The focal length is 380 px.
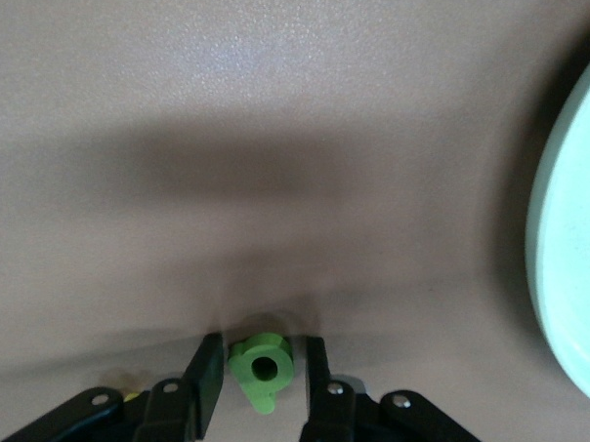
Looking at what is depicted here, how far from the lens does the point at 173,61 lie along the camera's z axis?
0.124 m

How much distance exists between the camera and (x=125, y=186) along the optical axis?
134 millimetres

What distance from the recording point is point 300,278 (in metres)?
0.150

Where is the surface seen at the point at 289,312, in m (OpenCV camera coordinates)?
(-0.002, 0.037, 0.154)

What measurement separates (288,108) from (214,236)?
5.4 centimetres

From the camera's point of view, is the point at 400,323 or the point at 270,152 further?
the point at 400,323

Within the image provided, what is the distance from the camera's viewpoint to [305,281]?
0.150 metres

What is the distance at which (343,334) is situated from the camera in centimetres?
15.8

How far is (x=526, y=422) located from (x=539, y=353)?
0.039 meters

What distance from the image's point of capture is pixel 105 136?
0.422 ft

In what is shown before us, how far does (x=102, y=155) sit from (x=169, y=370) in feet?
0.298

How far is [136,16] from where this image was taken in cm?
11.9

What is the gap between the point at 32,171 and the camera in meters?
0.130

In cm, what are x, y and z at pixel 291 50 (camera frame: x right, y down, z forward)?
(-0.1, -5.7, 12.6)

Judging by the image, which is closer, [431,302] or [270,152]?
[270,152]

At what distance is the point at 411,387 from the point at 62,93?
0.593ft

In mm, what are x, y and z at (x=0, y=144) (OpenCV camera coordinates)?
(-100, -26, 127)

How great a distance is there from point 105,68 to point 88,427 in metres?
0.107

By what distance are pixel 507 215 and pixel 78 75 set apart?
0.534 ft

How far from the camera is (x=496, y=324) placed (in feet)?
0.532

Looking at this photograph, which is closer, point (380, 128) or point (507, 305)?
point (380, 128)
